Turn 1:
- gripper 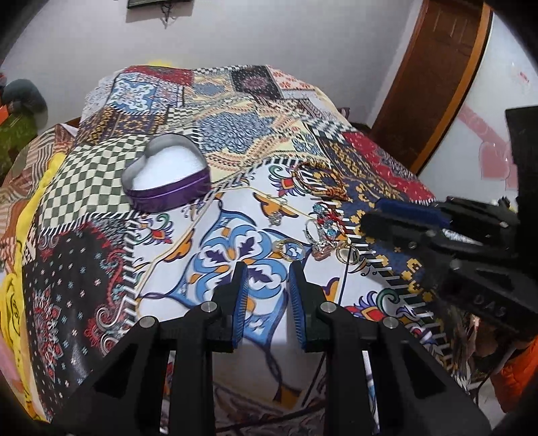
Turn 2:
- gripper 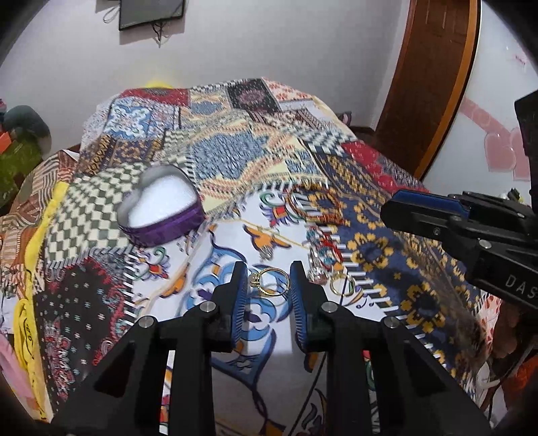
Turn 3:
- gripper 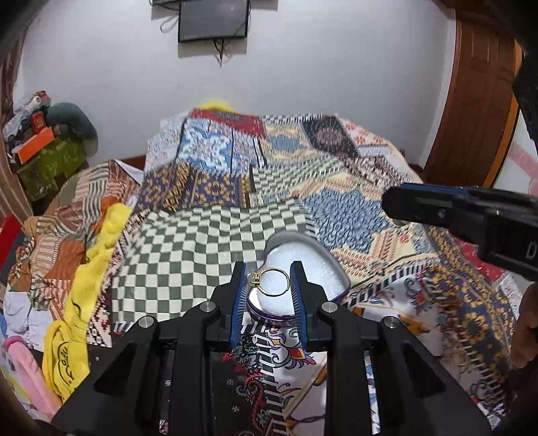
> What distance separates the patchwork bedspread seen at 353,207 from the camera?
29.3 cm
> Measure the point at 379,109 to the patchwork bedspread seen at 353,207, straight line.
154.0 cm
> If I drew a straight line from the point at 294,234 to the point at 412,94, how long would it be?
191.1 cm
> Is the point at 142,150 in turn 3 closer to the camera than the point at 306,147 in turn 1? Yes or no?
no
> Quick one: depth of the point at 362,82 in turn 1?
150.9 cm
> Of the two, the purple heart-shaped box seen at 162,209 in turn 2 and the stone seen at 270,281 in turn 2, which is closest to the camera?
the stone
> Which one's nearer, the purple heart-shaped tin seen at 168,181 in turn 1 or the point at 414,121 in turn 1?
the purple heart-shaped tin seen at 168,181 in turn 1
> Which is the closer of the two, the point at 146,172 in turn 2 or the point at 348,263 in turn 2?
the point at 348,263 in turn 2
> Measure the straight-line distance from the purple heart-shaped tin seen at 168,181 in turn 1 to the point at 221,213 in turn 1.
7.4 cm
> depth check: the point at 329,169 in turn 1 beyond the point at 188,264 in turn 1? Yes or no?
yes
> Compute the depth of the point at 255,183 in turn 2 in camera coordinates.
22.7 cm
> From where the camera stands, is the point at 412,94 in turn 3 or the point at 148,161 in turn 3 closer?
the point at 148,161 in turn 3
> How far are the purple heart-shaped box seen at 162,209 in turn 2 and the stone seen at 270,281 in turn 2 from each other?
14.1 cm
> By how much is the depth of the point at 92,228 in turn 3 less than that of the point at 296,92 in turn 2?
13.8 cm
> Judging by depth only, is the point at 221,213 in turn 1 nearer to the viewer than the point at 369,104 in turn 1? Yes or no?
yes
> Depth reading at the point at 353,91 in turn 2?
154.8 cm
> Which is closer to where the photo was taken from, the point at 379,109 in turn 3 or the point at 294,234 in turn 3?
the point at 294,234 in turn 3
